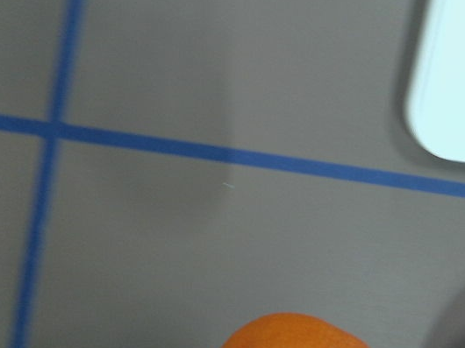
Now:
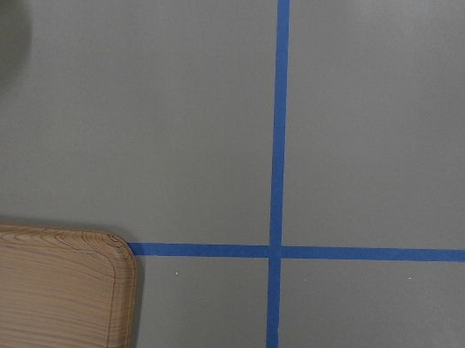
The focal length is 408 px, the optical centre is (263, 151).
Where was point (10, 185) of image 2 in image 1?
out of view
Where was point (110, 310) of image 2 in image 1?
out of view
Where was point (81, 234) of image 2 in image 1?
out of view
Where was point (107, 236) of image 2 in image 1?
out of view
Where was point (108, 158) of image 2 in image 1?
out of view
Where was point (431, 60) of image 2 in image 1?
out of view
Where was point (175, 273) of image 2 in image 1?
out of view
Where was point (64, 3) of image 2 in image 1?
out of view
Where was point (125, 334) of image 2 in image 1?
out of view
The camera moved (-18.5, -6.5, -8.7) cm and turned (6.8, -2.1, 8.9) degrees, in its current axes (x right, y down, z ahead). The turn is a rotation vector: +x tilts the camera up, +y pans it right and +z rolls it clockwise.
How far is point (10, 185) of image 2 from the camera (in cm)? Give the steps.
In image 1: out of view, so can't triangulate
Depth ~ 32.2 cm
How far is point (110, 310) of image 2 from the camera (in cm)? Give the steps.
In image 1: out of view, so can't triangulate
Depth ~ 31.1 cm
